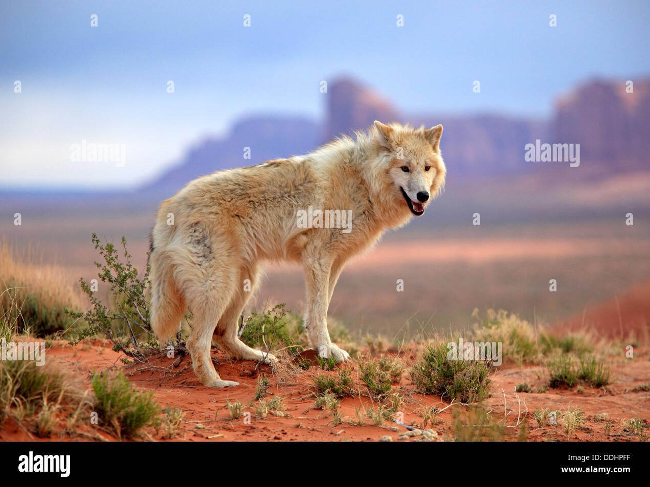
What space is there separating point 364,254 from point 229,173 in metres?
2.32

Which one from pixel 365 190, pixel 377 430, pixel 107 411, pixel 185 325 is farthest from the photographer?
pixel 185 325

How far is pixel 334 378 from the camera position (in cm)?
613

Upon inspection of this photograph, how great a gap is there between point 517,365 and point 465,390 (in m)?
4.22

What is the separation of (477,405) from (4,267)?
9.25 meters

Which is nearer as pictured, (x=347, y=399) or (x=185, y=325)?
(x=347, y=399)

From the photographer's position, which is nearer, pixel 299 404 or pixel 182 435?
pixel 182 435

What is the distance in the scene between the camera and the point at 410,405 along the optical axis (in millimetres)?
5998

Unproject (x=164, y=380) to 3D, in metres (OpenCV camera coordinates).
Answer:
(-2.12, 1.81, 6.74)

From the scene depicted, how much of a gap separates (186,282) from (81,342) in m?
3.95

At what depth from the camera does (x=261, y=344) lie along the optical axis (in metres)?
8.29

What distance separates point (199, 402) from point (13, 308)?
495 centimetres

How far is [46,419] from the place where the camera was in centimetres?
398

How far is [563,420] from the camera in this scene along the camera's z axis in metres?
5.74

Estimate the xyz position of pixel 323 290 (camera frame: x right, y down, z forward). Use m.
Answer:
(-0.01, 0.64, 6.96)

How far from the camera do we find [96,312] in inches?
305

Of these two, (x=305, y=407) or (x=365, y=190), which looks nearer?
(x=305, y=407)

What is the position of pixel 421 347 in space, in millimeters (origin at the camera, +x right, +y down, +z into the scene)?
(1487, 1599, 7827)

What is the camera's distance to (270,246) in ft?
23.0

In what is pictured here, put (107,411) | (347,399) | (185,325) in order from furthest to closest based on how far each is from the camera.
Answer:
(185,325)
(347,399)
(107,411)

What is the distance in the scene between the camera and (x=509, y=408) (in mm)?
6390

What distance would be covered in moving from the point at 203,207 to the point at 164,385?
2.34 m

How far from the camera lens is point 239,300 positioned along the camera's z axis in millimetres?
7135
